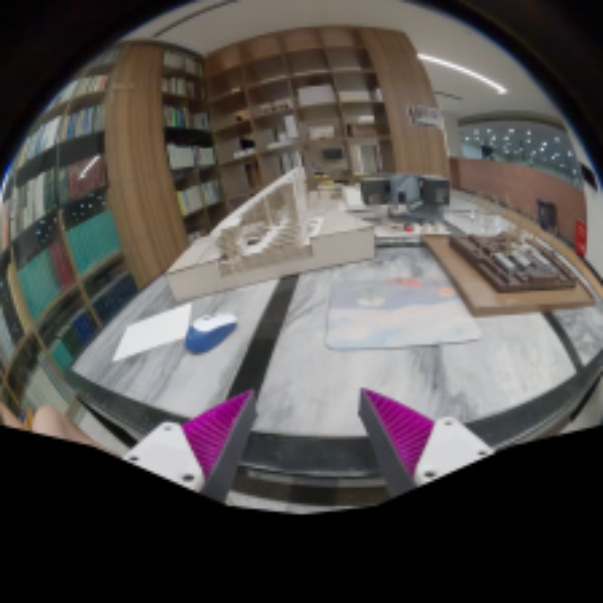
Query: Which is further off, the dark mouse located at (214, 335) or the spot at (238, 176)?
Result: the spot at (238, 176)
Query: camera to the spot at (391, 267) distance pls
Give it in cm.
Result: 53.6 centimeters
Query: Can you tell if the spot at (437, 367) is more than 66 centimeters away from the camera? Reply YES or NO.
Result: NO
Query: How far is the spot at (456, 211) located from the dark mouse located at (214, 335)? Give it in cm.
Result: 138.6 centimeters
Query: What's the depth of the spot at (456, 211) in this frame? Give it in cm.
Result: 107.8 centimeters
